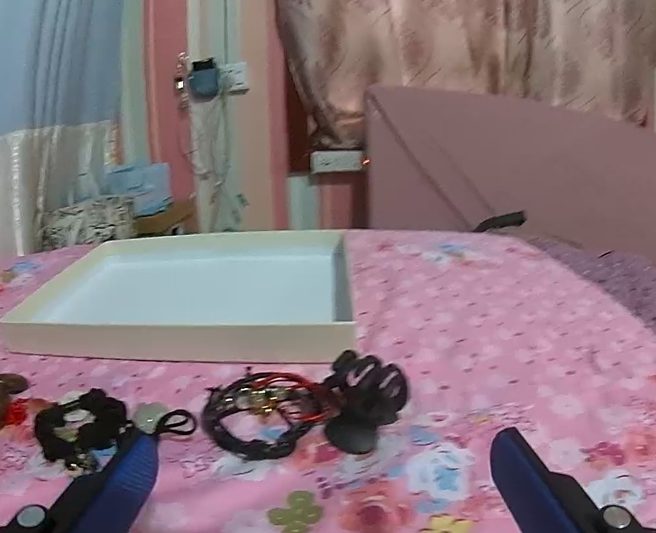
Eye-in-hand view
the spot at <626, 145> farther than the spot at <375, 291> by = 0.733 meters.
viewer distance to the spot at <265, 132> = 1.176 meters.
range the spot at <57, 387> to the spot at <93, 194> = 1.096 meters.
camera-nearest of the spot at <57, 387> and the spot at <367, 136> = The spot at <57, 387>.
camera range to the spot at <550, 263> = 0.500 meters.
